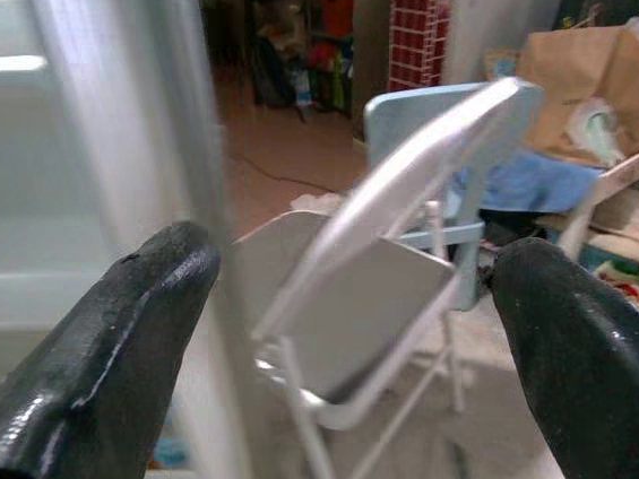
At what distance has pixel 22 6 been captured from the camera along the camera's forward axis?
259 millimetres

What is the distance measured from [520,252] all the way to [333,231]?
30.9cm

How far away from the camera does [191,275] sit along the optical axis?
0.290 ft

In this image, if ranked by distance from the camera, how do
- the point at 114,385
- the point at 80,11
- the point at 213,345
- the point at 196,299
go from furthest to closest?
the point at 213,345, the point at 80,11, the point at 196,299, the point at 114,385

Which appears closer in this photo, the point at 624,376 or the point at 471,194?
the point at 624,376

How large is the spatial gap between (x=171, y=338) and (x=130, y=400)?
0.047ft

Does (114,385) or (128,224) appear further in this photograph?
(128,224)

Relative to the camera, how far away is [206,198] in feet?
1.249

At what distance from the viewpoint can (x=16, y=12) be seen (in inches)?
10.75

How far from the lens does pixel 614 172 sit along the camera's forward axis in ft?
3.406

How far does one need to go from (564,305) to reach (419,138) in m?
0.331

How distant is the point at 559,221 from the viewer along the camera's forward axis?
111.6cm

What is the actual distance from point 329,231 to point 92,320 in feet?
1.123

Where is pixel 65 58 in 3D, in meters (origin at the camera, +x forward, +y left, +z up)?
(0.268, 0.152, 0.108)

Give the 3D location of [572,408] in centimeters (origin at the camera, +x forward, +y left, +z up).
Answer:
(7.2, -4.1, -2.7)

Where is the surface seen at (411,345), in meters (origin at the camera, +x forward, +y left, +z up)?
(0.694, -0.139, -0.162)

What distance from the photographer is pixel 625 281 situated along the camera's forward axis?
1.173 m

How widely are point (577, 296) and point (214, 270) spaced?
0.070 meters

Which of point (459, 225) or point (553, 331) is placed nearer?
point (553, 331)

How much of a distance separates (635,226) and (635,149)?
0.720 ft

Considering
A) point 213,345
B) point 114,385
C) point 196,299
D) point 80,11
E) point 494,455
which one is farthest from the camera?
point 494,455

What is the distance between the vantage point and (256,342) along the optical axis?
50.1 cm

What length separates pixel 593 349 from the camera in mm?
68
